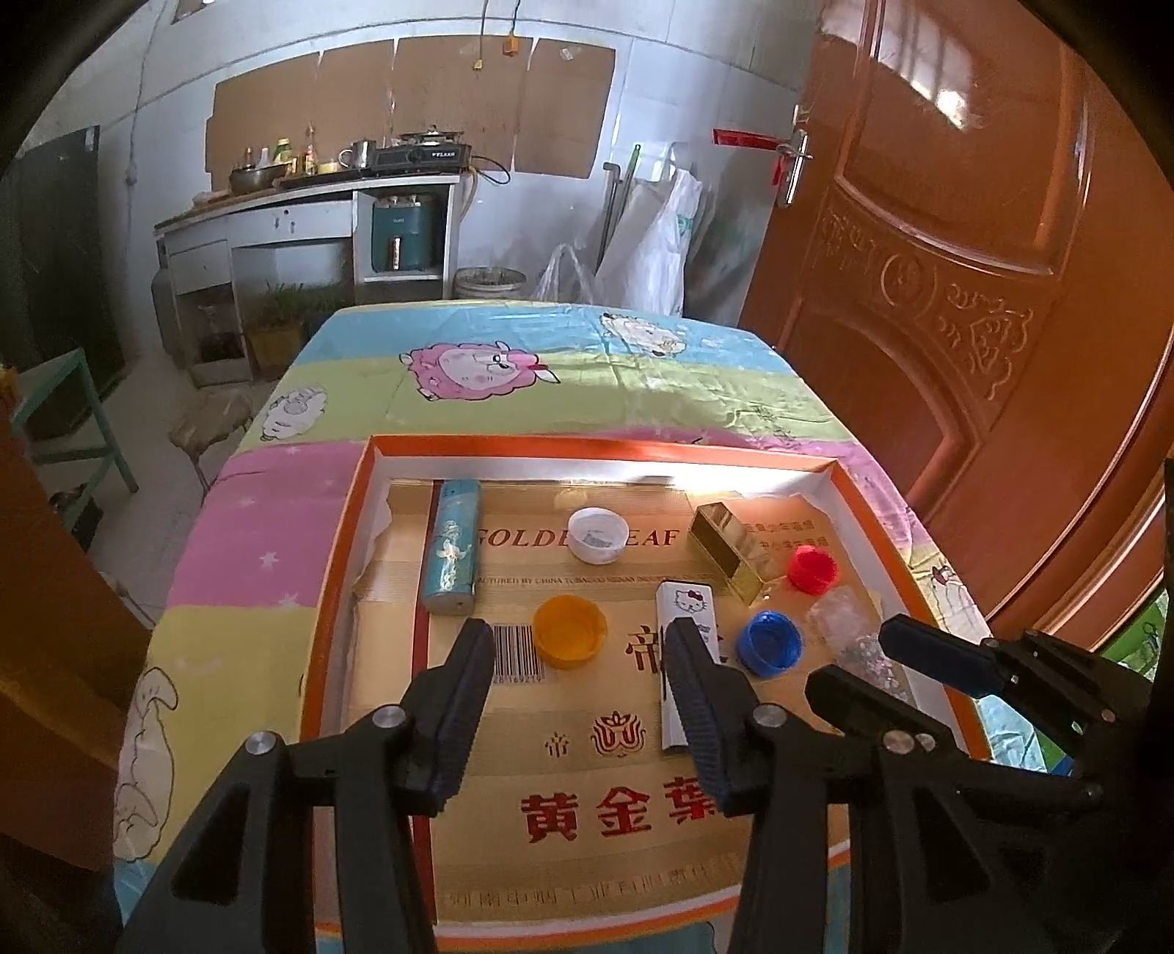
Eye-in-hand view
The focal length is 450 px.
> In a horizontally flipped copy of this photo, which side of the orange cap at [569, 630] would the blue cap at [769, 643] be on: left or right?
left
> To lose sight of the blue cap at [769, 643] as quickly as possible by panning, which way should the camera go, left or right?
left
